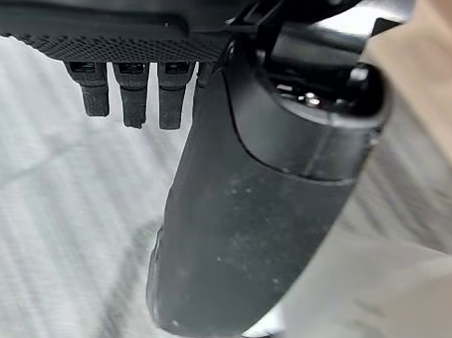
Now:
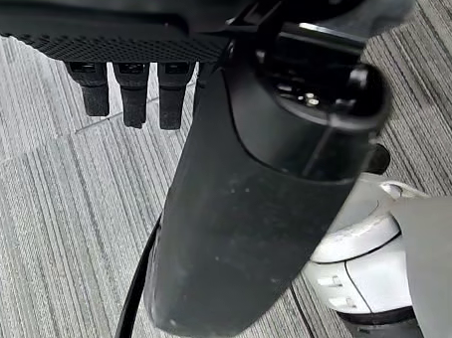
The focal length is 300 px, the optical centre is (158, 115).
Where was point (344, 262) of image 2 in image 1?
hidden
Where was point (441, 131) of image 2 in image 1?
hidden
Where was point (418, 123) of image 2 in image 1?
hidden
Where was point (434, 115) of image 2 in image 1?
hidden
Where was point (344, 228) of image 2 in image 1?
hidden
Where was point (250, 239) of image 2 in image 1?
on the gripper
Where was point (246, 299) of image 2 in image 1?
on the gripper
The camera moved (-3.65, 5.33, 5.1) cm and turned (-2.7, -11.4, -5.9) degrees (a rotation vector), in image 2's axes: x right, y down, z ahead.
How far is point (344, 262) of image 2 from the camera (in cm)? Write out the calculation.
Same point in image 1: hidden, so can't triangulate
Depth ≈ 21.3 cm
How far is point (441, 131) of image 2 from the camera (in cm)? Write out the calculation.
Same point in image 1: hidden, so can't triangulate
Depth ≈ 50.1 cm
